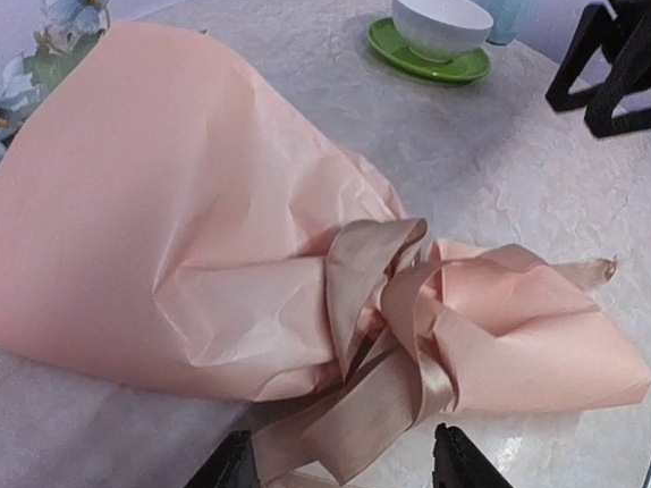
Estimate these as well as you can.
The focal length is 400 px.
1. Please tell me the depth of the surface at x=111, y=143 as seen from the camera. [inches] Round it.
around 6 in
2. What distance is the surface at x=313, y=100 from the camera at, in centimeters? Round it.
around 35 cm
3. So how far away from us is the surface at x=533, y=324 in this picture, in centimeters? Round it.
around 17 cm
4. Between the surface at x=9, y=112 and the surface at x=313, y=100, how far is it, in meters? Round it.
around 0.25 m
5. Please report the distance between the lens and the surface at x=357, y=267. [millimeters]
around 168 mm
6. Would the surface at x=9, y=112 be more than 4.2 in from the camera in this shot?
yes
